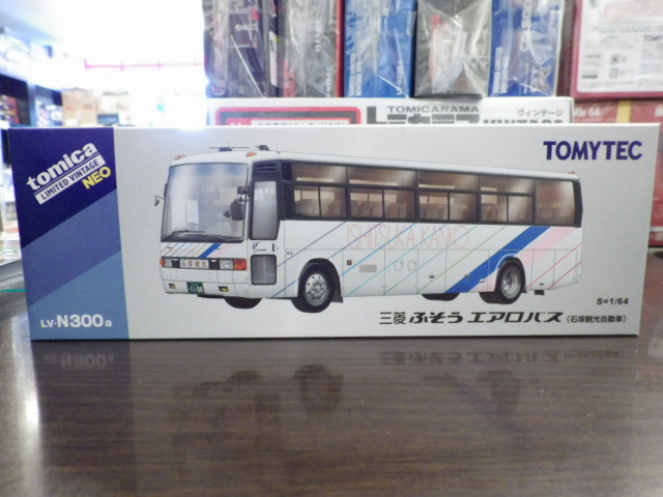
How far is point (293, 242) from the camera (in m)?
0.161
